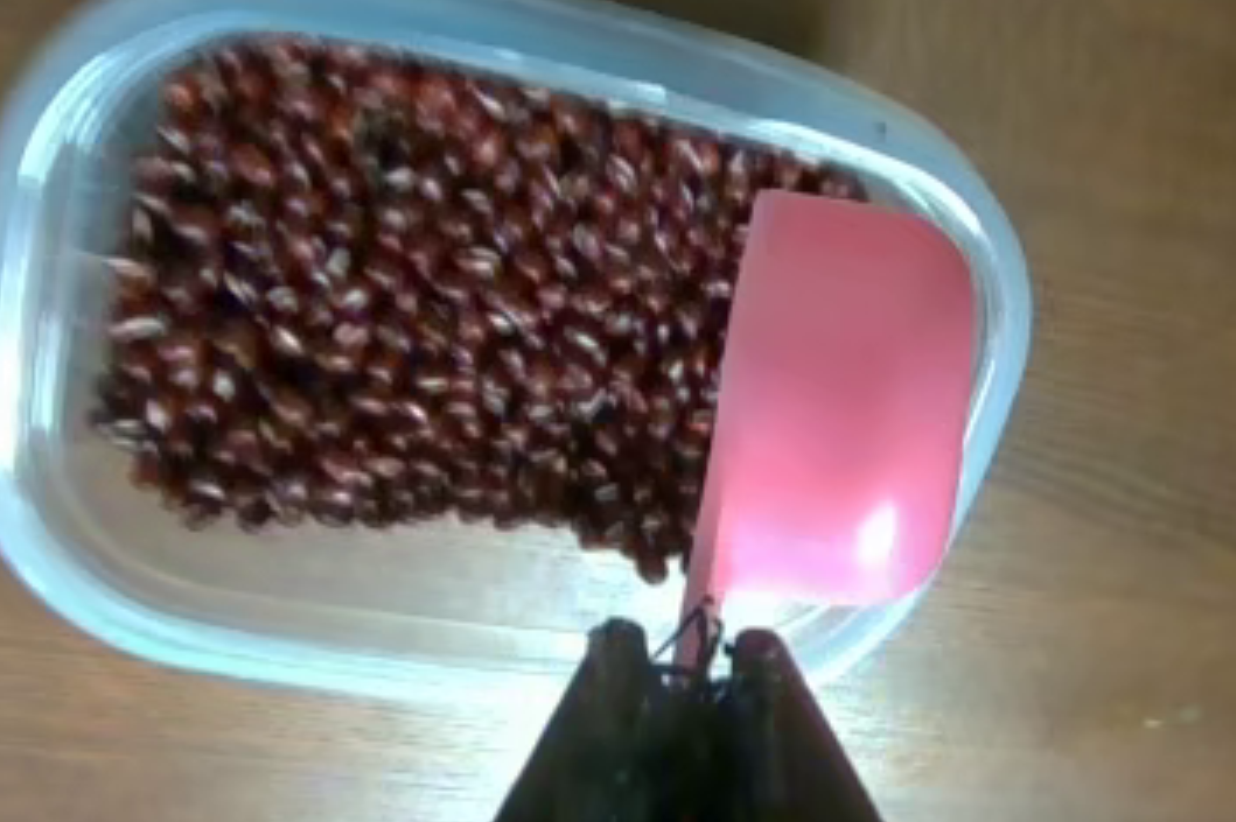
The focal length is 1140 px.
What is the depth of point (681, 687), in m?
0.080
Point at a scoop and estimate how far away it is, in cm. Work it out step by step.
Position in the image: (845, 376)
Endpoints: (812, 598), (875, 208)
Size in the image = √((875 − 812)² + (598 − 208)²) = 395 px
True size ≈ 4.3 cm
Depth = focal length × true size ÷ size in the image = 1140 × 4.3 ÷ 395 = 12.4 cm
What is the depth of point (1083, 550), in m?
0.315
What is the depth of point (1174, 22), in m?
0.259
